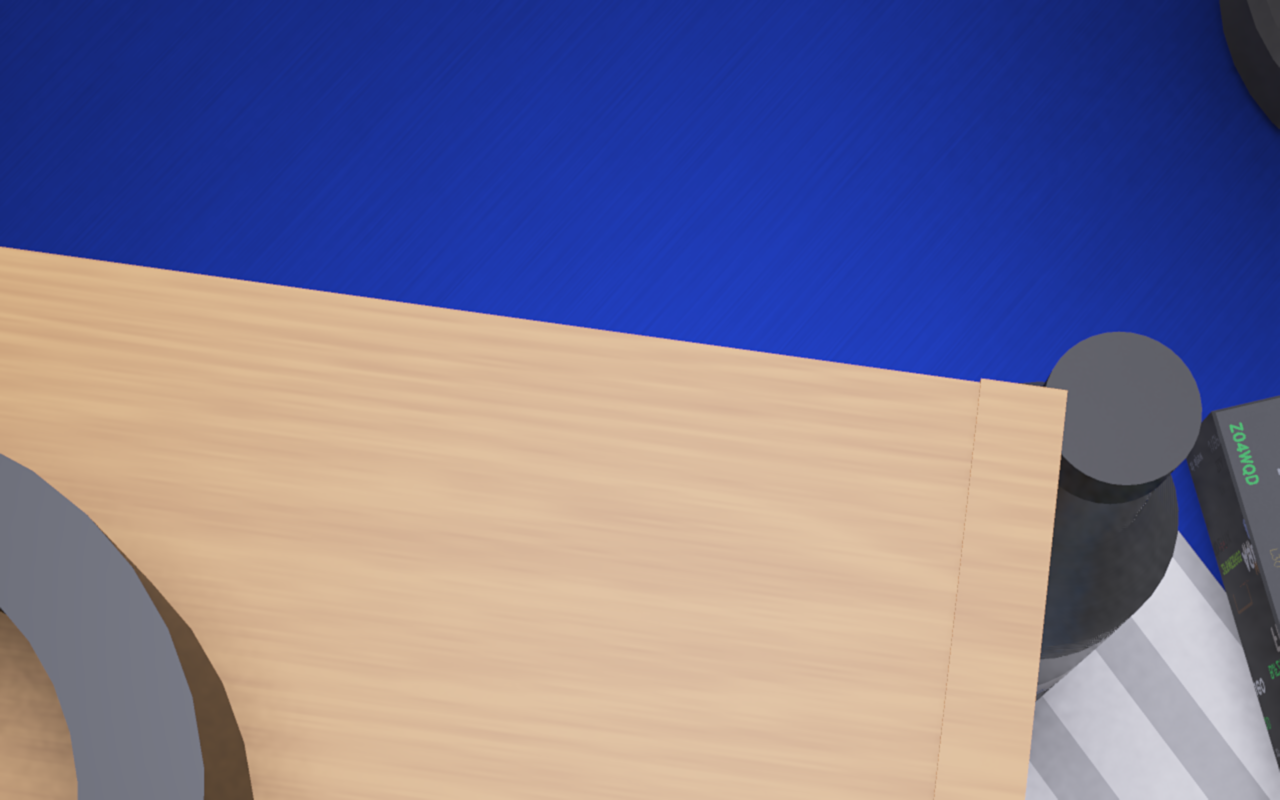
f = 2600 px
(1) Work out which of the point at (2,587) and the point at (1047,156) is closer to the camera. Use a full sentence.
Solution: Of the point at (2,587) and the point at (1047,156), the camera is closer to the point at (2,587).
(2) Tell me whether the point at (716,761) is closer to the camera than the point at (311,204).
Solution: yes
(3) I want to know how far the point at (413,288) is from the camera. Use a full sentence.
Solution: The point at (413,288) appears at a camera distance of 74 centimeters.
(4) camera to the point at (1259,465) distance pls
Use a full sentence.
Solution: The point at (1259,465) is at a depth of 69 centimeters.
